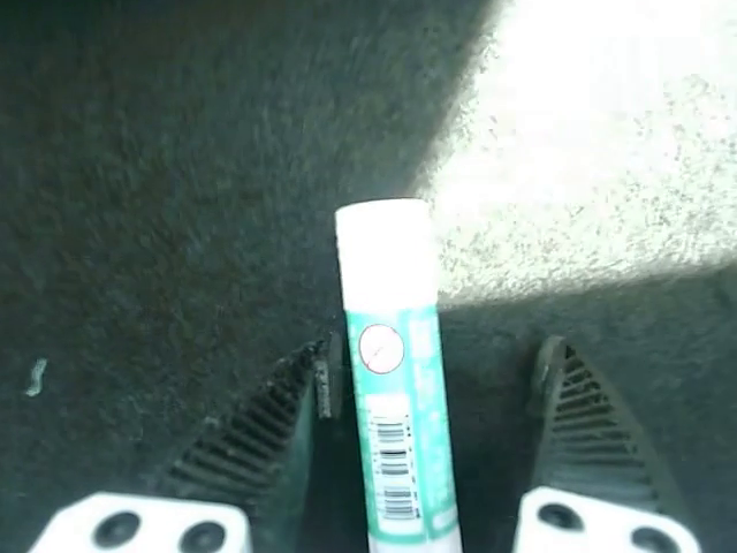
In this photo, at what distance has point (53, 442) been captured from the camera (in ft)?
0.467

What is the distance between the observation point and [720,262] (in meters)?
0.135

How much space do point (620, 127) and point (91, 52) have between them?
0.144m

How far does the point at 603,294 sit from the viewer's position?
13.7 centimetres

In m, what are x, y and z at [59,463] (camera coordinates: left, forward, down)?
(0.088, 0.142, 0.051)

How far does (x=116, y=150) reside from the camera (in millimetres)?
143

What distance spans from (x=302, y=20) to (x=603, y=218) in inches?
3.79

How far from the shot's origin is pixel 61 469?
0.142 metres

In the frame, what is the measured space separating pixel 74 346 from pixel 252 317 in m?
0.050

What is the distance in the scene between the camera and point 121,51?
14.3 cm

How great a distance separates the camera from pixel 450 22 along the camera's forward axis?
139 millimetres

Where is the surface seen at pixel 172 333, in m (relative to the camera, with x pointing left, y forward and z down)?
(0.057, 0.142, 0.015)

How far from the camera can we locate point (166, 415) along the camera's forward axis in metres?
0.141

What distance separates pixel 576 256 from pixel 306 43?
3.62 inches

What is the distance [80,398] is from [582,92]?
0.518ft

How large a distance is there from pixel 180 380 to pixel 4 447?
0.172 ft

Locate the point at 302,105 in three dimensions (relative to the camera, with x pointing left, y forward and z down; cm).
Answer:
(2.1, 14.0, -4.6)

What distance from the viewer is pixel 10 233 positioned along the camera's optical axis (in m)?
0.143
